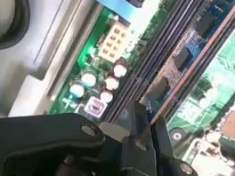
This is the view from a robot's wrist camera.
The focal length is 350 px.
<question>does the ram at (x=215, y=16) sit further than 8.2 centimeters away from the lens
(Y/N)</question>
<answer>Y</answer>
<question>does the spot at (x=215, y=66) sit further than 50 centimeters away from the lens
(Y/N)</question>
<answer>N</answer>
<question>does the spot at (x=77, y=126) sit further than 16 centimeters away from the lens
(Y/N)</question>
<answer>N</answer>
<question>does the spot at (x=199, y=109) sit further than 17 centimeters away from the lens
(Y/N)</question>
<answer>Y</answer>
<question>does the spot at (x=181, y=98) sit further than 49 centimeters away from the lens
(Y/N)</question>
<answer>N</answer>
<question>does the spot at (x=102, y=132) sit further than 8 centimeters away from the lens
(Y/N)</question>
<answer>Y</answer>
